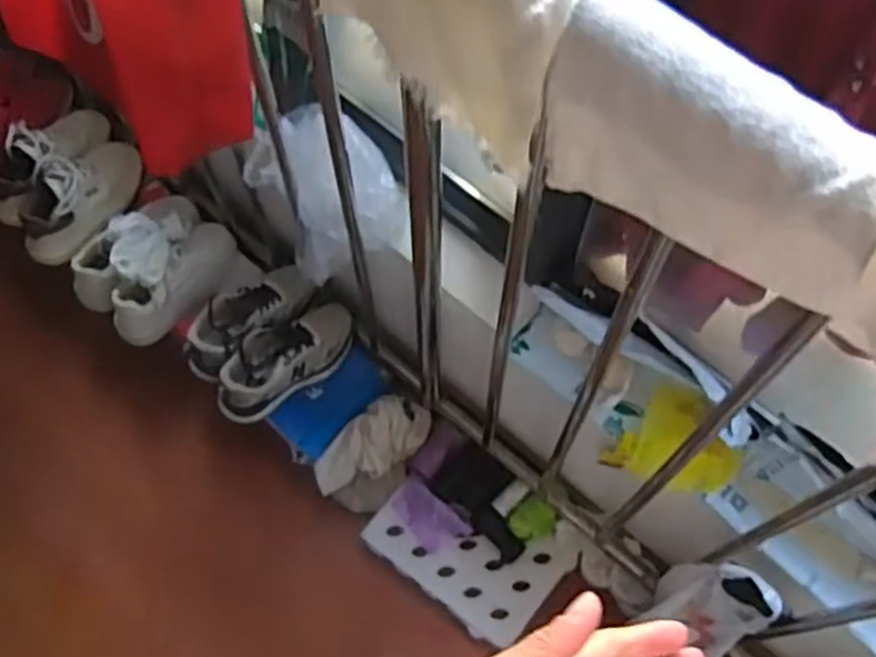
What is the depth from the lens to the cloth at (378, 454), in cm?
152.1
